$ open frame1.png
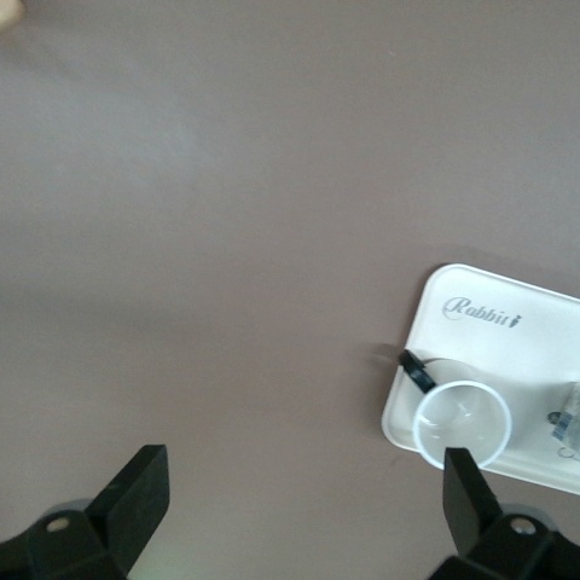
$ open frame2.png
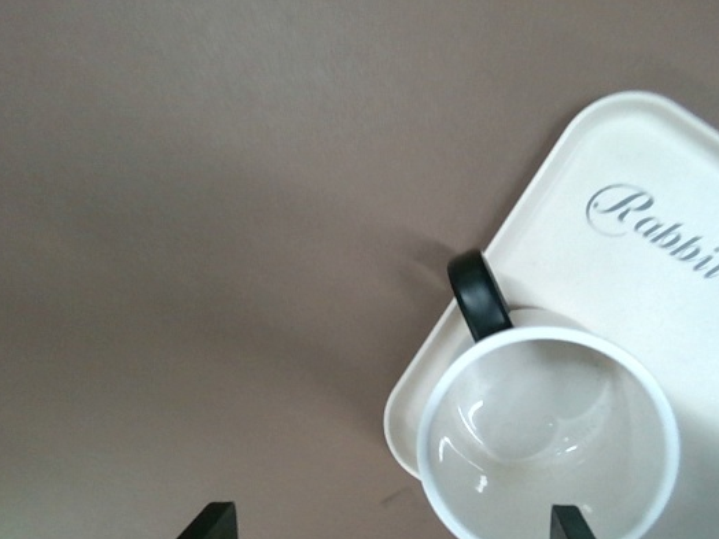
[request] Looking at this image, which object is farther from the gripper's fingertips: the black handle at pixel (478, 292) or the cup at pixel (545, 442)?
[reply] cup
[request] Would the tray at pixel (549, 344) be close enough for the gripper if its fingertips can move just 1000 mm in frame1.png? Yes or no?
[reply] yes
